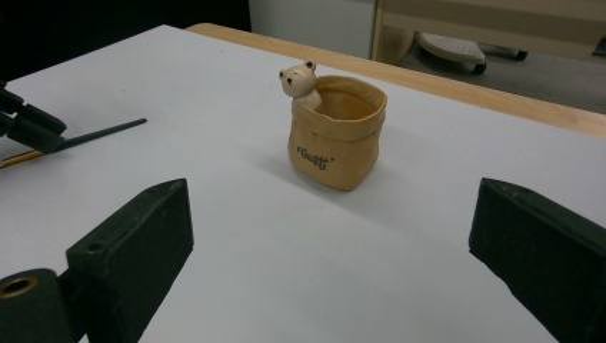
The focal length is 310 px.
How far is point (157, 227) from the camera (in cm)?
7.3
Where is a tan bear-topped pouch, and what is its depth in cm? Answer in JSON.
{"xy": [336, 132], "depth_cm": 23.9}
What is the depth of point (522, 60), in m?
1.823
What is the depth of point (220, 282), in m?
0.222
